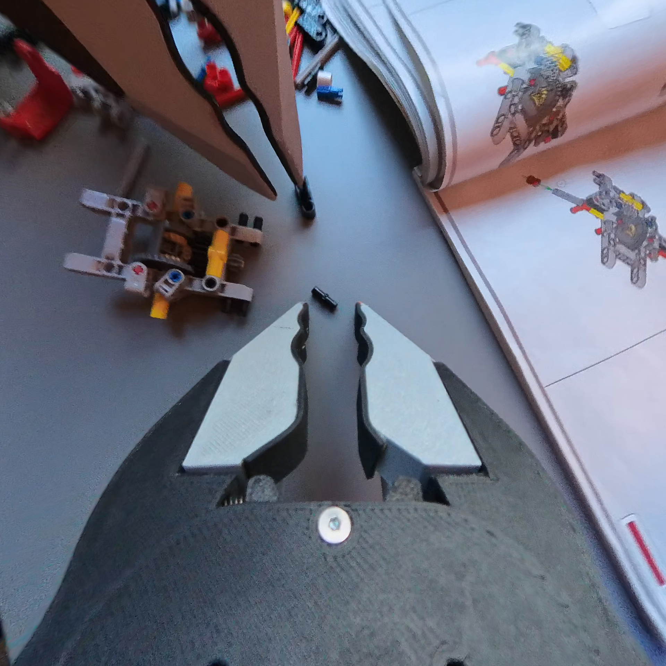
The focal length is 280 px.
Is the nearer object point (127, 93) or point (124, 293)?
point (127, 93)

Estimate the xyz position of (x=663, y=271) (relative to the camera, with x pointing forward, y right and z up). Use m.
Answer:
(0.151, 0.178, 0.033)

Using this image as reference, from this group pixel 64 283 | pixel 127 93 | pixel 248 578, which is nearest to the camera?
pixel 248 578

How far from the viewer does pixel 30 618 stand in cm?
14.1

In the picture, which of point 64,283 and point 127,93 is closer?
point 127,93

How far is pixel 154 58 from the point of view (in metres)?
0.09

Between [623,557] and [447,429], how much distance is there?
0.15m

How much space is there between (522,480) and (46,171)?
27.0 centimetres

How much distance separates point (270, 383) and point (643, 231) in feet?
0.70

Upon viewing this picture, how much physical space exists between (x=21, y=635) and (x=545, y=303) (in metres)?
0.32

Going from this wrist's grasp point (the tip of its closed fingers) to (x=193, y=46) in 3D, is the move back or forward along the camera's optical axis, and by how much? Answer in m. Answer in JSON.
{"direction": "forward", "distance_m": 0.022}

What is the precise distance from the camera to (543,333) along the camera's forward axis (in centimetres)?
14.9

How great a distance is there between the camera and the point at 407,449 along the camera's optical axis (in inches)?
2.64

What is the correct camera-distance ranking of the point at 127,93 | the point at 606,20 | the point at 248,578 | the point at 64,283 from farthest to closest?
the point at 64,283, the point at 606,20, the point at 127,93, the point at 248,578

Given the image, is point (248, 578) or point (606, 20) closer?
point (248, 578)

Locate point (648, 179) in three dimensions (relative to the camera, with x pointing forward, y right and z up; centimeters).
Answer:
(15.6, 17.6, 8.6)

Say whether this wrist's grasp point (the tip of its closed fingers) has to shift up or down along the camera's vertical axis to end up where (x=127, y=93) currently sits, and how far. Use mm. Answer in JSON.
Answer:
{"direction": "up", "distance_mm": 68}

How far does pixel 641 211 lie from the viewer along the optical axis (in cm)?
15.4

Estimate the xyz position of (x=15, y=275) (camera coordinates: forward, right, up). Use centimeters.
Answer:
(16.0, -18.2, 3.3)

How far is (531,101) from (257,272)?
0.505 feet

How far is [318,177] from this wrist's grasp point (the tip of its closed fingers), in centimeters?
7.9

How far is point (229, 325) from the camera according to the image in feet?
0.51

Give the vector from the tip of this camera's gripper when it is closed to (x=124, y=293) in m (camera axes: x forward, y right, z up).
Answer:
(0.006, -0.118, 0.008)

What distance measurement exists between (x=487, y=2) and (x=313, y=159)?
0.11 m

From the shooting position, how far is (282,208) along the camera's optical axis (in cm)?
16.3

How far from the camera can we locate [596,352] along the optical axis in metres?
0.15

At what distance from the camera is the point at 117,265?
0.14m
